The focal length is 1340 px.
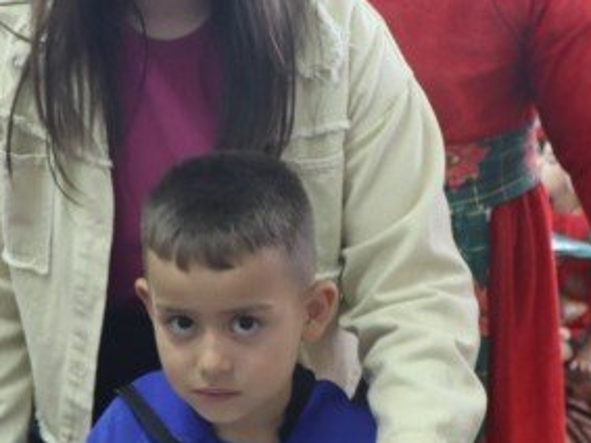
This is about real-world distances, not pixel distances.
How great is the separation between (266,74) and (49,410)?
0.43m

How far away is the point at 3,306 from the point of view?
1.45 m

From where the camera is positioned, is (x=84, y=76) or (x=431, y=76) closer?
(x=84, y=76)

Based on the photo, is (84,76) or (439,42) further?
(439,42)

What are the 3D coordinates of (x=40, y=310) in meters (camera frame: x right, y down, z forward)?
(-0.27, 0.09, 1.42)

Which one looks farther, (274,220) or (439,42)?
(439,42)

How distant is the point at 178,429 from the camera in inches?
53.4

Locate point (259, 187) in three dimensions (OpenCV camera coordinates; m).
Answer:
(-0.03, -0.03, 1.30)

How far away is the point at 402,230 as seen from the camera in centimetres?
138

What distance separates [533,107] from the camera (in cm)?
207

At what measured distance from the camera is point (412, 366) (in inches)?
51.9

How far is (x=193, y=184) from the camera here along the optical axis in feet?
4.26

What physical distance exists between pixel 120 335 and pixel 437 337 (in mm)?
359

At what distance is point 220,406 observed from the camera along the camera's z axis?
4.28 ft

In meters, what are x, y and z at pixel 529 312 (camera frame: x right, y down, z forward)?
(0.34, 0.13, 2.02)

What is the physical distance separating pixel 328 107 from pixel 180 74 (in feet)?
0.56

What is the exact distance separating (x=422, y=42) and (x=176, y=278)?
0.79m

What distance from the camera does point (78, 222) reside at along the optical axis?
140 centimetres

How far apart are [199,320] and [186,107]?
27cm

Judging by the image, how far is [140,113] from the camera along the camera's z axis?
57.2 inches

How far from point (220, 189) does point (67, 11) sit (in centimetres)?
28
